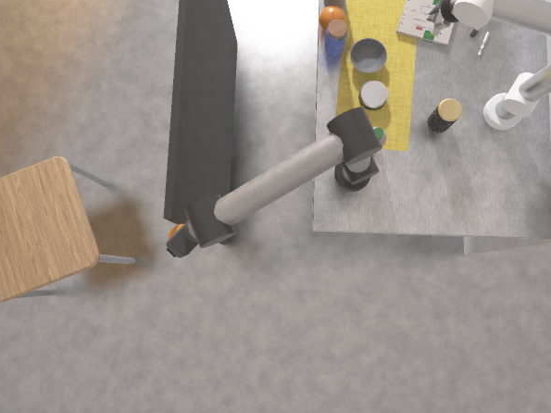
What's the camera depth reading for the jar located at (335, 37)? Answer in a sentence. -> It's roughly 1.44 m from the lens.
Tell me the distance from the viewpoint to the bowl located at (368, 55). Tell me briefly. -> Maybe 1.56 m.
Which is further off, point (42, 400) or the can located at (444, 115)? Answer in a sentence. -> Point (42, 400), it's more distant.
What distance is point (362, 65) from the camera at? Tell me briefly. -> Maybe 1.56 m.
